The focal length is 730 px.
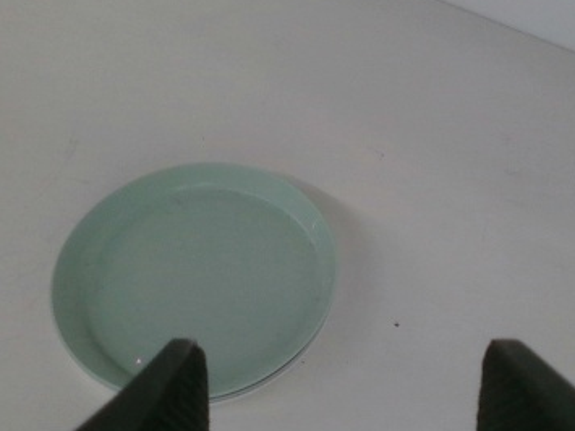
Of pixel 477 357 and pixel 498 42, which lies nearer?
pixel 477 357

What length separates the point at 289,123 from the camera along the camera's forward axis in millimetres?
599

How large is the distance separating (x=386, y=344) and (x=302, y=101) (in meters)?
0.23

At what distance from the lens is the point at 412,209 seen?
545 mm

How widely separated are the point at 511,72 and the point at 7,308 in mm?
443

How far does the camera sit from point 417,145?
1.906 feet

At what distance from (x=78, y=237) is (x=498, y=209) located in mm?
303

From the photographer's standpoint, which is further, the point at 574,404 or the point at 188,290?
the point at 188,290

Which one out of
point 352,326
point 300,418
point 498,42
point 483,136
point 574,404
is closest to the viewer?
point 574,404

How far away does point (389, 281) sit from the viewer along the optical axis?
1.671 feet

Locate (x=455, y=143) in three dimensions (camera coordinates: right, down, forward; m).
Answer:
(0.135, -0.058, 0.581)

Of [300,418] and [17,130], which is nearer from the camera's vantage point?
[300,418]

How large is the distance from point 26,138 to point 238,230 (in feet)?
0.67

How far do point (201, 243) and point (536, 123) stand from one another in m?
0.29

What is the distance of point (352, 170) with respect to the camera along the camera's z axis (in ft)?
1.86

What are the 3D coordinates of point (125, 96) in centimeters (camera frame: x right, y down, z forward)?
(-13.7, -10.1, 62.3)

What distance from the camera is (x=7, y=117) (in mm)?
614

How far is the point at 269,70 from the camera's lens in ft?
2.08

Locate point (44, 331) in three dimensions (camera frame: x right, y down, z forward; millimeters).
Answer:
(-160, 76, 494)

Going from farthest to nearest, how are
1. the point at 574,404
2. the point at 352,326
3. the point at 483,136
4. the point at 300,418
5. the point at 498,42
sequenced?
the point at 498,42
the point at 483,136
the point at 352,326
the point at 300,418
the point at 574,404

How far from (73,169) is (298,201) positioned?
0.18m

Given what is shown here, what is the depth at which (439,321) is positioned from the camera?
1.608ft

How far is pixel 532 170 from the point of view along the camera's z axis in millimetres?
563
